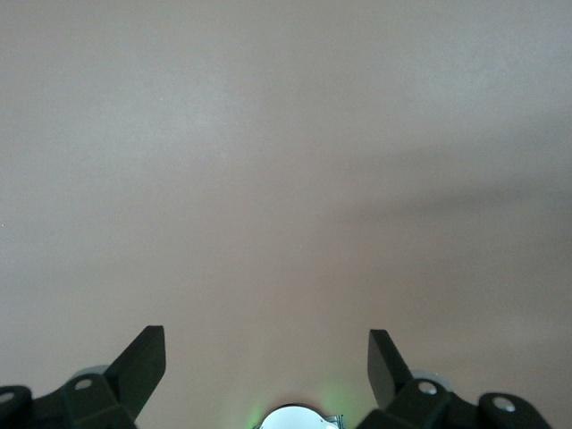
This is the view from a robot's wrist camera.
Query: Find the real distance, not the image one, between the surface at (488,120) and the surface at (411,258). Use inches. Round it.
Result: approximately 11 in
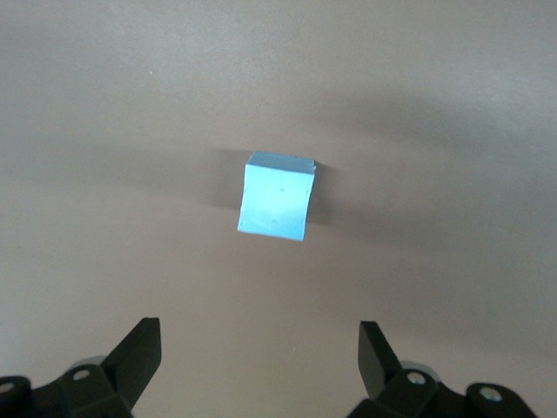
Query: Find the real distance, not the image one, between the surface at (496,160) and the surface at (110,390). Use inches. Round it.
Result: approximately 14 in
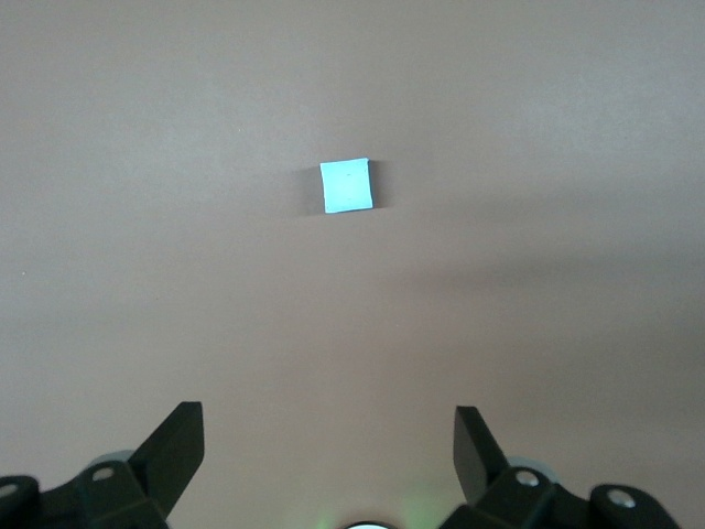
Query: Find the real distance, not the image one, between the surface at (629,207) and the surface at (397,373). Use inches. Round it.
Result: approximately 16 in
